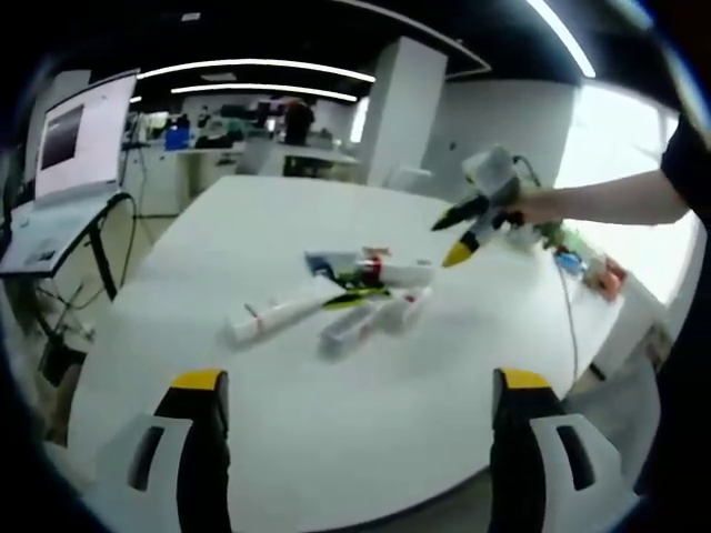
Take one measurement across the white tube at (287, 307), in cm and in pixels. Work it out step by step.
Real span ~ 3.8 cm
Edge pixels: (281, 294), (293, 320)
Apparent span = sqrt((293 - 281)**2 + (320 - 294)**2) = 29 px
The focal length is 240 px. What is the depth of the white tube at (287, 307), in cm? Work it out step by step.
Distance = focal length * real span / apparent span = 240 * 3.8 / 29 = 31.4 cm
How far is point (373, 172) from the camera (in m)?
2.84
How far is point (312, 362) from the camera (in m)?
0.26
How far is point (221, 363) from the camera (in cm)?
21.6
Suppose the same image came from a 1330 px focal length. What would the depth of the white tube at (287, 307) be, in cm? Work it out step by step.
Distance = focal length * real span / apparent span = 1330 * 3.8 / 29 = 174.3 cm
